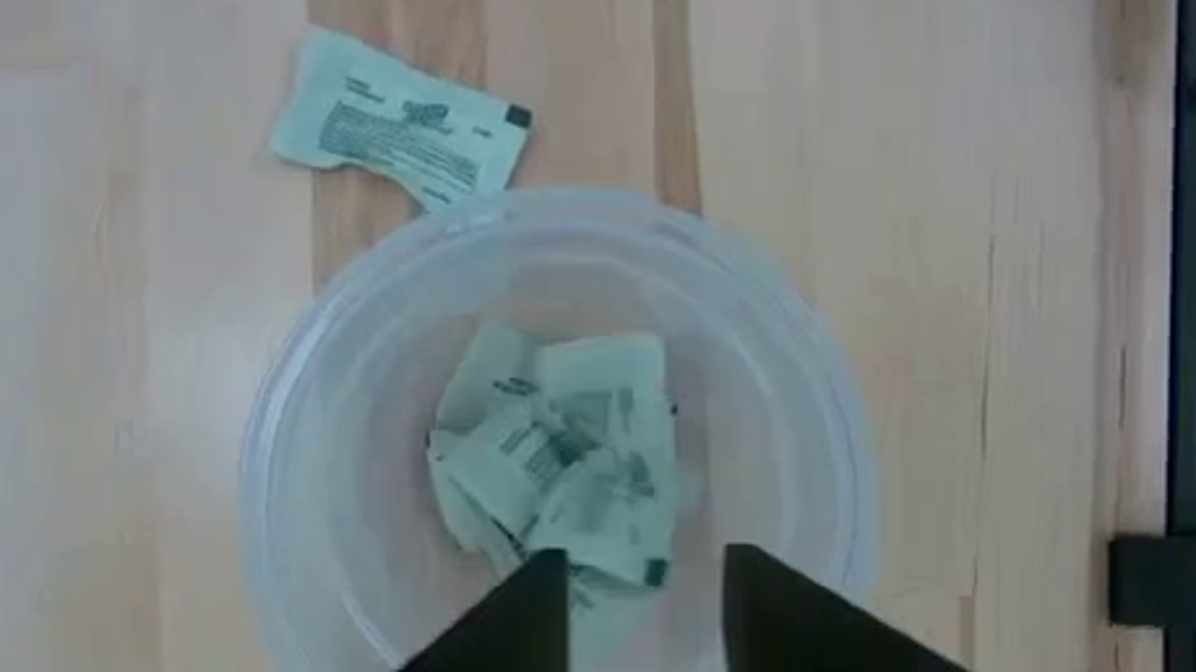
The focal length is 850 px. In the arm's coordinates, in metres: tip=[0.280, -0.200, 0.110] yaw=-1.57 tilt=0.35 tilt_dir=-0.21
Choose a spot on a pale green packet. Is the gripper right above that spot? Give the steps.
Pale green packet: pixel (376, 115)
Spot straight below the gripper: (592, 518)
Error right in the image ≈ -0.053 m
Error up in the image ≈ 0.103 m
Image right, in the arm's axes = (cos(yaw), sin(yaw)) = (cos(-1.57), sin(-1.57)) = (0.001, -1.000)
Image up, in the arm's axes = (-sin(yaw), cos(yaw)) = (1.000, 0.001)
Move = error right · image right + error up · image up = -0.053 · (0.001, -1.000) + 0.103 · (1.000, 0.001) = (0.103, 0.053) m
New position = tip + move = (0.280, -0.200) + (0.103, 0.053) = (0.383, -0.147) m
Distance to move = √(0.103² + 0.053²) = 0.116 m
Lined up (within 0.02 m)? 0.116 ≥ 0.02, so no
